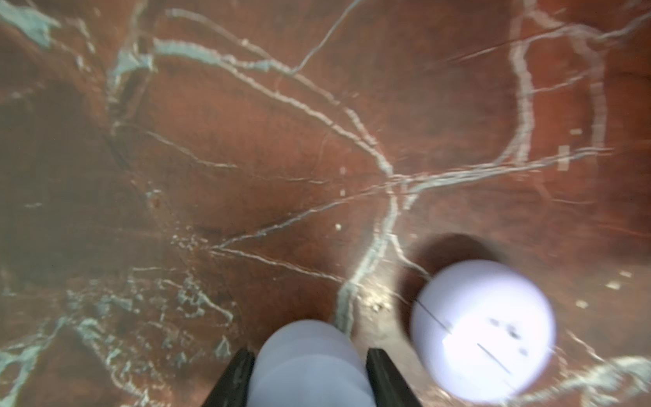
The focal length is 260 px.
Tell me how far into the scene the spot at pixel (262, 294) sits, measured from the camera. Measure in mm. Just the number.
=> 102
How far is the spot at pixel (567, 233) from me, looking through this camera (mm)? Just the number.
=> 115
Can you tell how far the spot at pixel (63, 259) is from the camera (mm)? Just the number.
=> 92
please estimate depth for the spot at pixel (412, 188)
Measure in mm. Just the number.
=> 104
Distance of the spot at pixel (204, 169) from camera < 200 millimeters?
=> yes
What's the camera depth reading for the spot at pixel (405, 3) (mm)? Just the number.
=> 95
From where this photo was taken, how far away is the spot at pixel (42, 152) (mm)? Just the number.
=> 87
